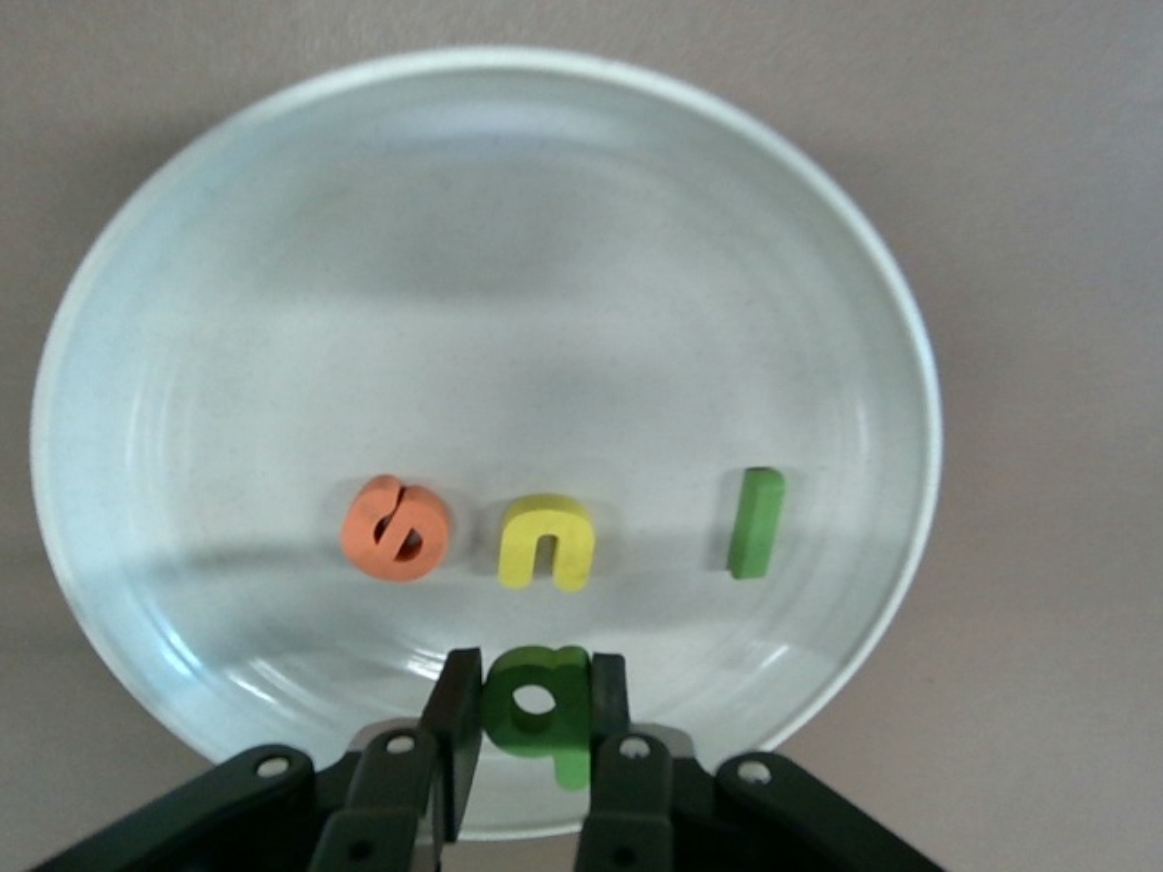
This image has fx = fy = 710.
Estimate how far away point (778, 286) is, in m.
0.162
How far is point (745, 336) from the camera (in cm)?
16.9
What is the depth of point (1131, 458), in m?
0.201
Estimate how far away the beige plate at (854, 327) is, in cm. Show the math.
True size ≈ 18.6 cm
Edge pixels: (33, 408), (938, 404)
Apparent size = √((938 − 33)² + (408 − 404)²) = 905 px
Depth = focal length × true size / apparent size = 710 × 18.6 / 905 = 14.6 cm
